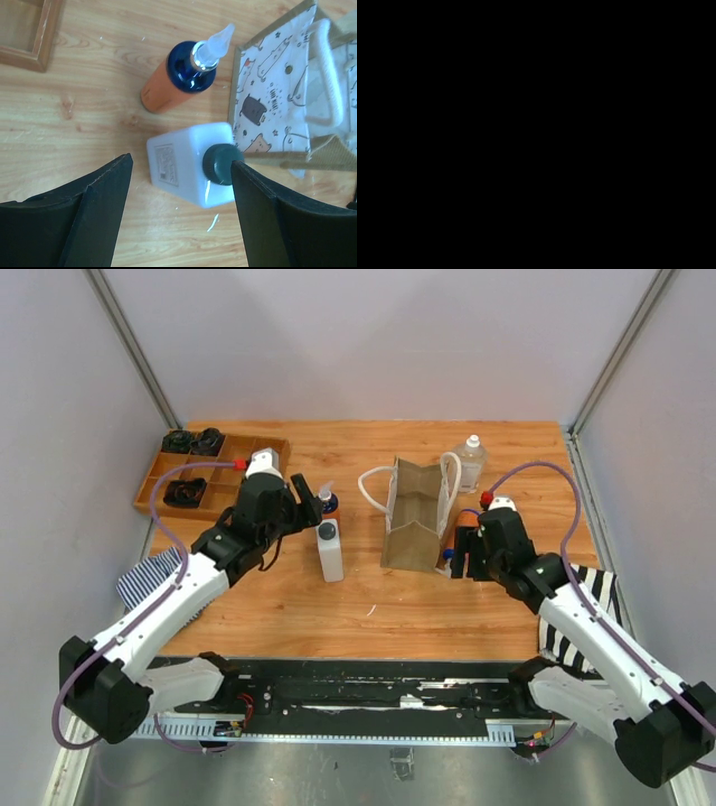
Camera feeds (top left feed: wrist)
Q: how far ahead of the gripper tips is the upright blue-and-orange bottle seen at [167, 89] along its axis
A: 4 inches.
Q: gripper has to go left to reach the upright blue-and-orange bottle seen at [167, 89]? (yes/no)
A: Yes.
